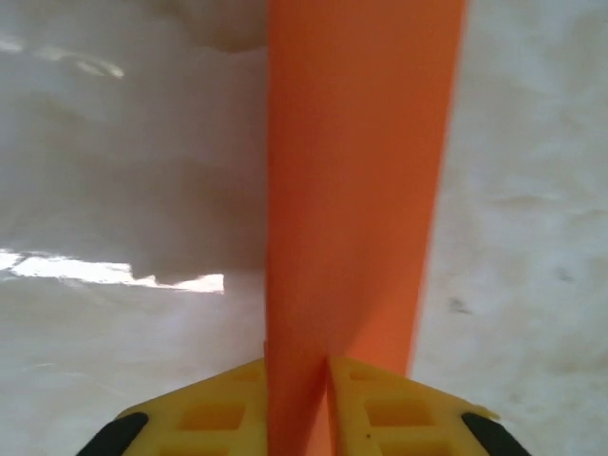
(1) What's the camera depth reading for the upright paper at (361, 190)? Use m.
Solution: Looking through the camera, the upright paper at (361, 190) is about 0.104 m away.
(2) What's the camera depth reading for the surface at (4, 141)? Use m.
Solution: Looking through the camera, the surface at (4, 141) is about 0.088 m away.
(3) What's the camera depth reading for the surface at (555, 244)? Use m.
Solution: Looking through the camera, the surface at (555, 244) is about 0.158 m away.
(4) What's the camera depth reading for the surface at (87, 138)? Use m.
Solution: Looking through the camera, the surface at (87, 138) is about 0.093 m away.
